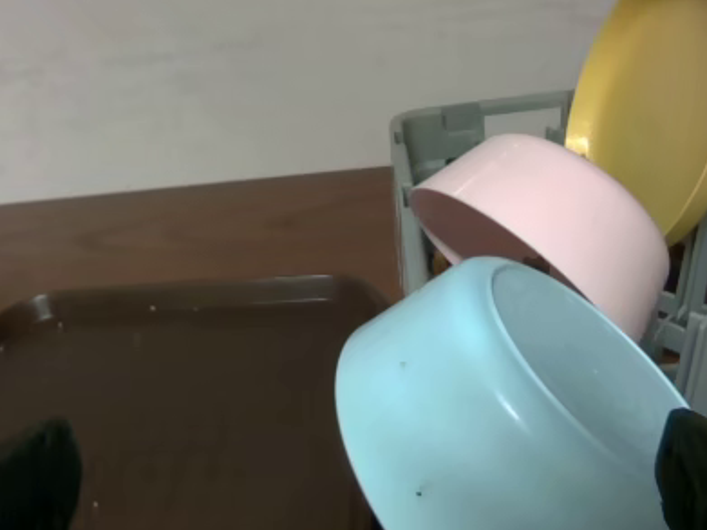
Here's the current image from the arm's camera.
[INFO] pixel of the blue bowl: (509, 416)
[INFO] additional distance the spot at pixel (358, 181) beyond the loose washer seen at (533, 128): not found
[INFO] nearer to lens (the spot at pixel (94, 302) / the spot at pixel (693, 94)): the spot at pixel (693, 94)
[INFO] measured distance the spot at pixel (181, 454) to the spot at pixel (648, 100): 14 in
